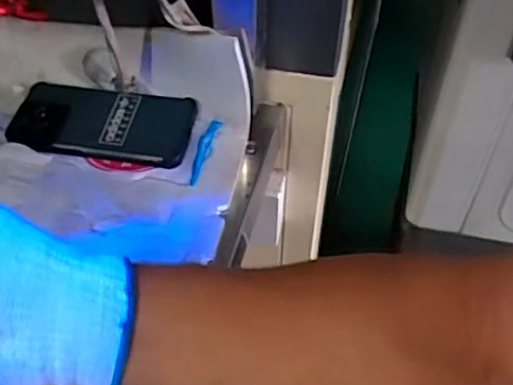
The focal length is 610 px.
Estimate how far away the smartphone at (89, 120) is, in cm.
56.1
